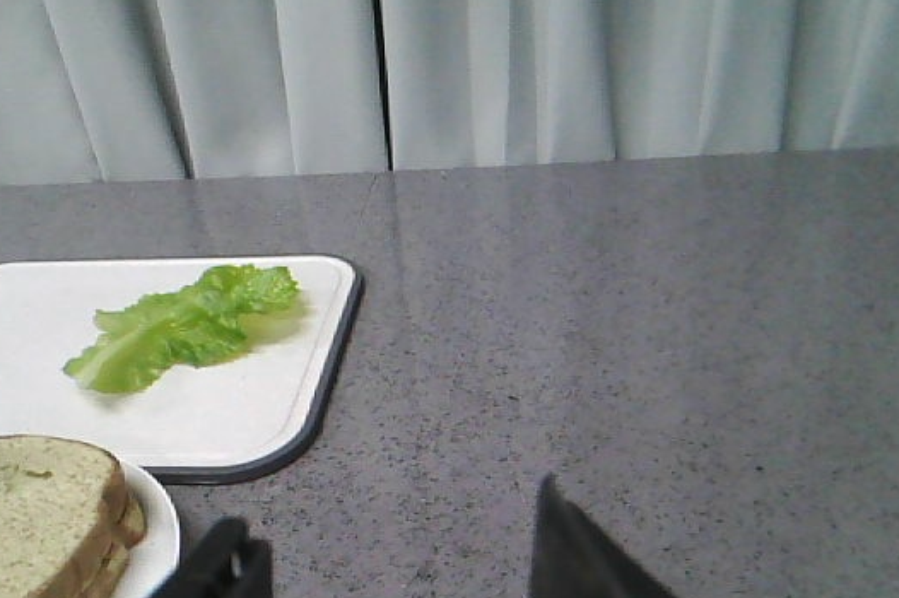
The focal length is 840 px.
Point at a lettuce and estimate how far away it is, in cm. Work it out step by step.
Pixel: (188, 327)
Endpoints: (67, 372), (296, 283)
Apparent size = sqrt((296 - 67)**2 + (372 - 283)**2) = 246 px
Actual size ~ 15.0 cm
Depth = focal length * actual size / apparent size = 840 * 15.0 / 246 = 51.2 cm
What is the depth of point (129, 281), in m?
0.618
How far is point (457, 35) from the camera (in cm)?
71.6
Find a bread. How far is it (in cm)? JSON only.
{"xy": [33, 516], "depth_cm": 35.7}
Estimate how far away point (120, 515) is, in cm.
37.2
